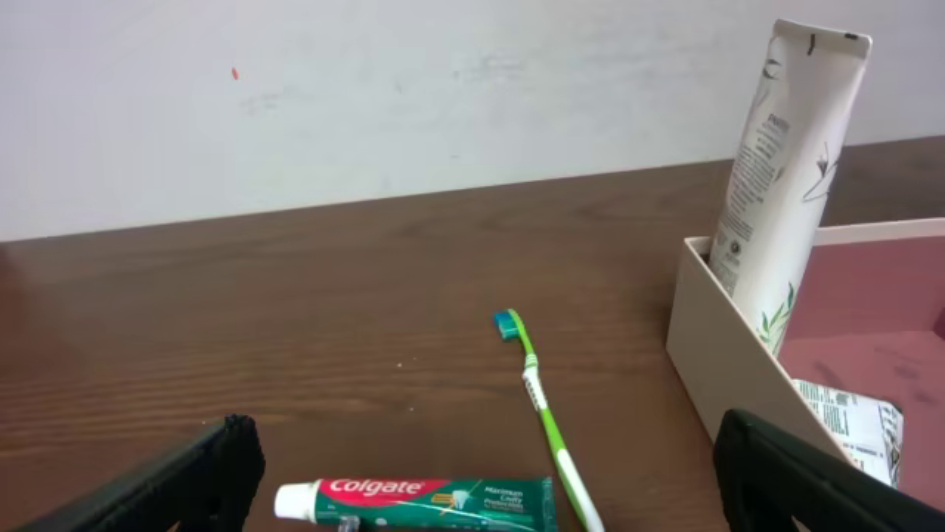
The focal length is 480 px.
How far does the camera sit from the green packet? 0.245 meters
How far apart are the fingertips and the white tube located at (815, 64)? 0.222 meters
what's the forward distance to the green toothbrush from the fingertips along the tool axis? 0.247 meters
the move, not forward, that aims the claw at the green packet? 0.026 meters left, 0.145 meters down
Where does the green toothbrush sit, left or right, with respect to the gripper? right
